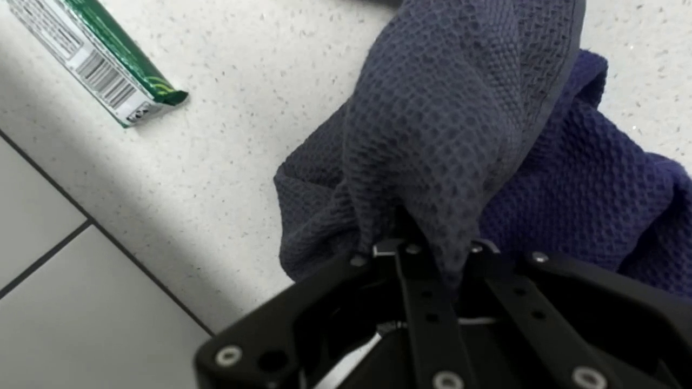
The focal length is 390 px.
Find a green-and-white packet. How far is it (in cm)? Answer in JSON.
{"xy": [116, 70], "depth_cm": 24.6}
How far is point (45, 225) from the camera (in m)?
0.308
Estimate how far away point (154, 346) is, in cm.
34.1
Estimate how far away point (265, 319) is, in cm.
9.4
